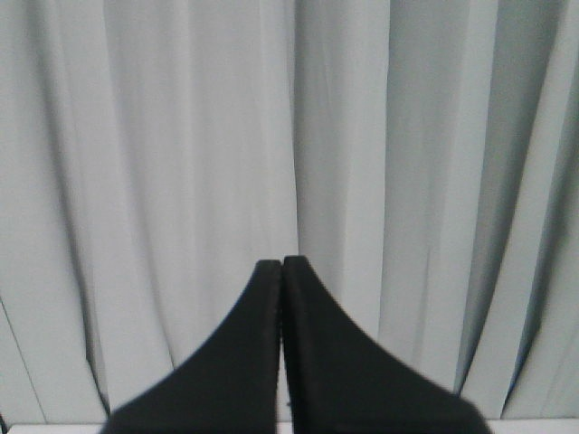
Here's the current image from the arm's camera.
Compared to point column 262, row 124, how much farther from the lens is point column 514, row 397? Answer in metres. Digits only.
0.129

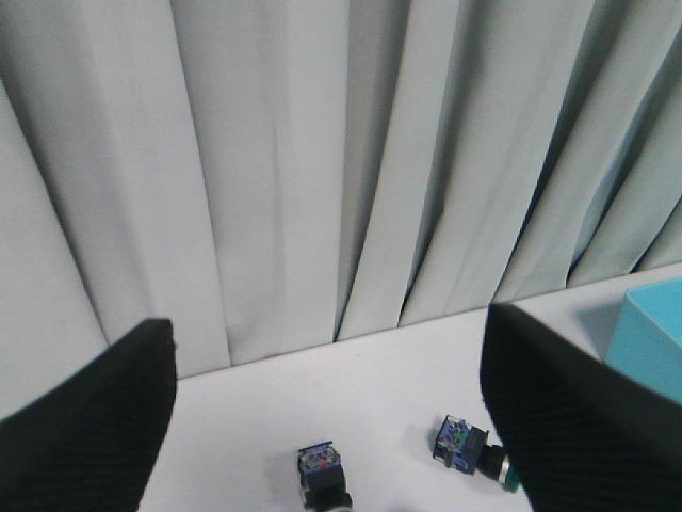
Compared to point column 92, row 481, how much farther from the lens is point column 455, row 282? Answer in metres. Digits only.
0.482

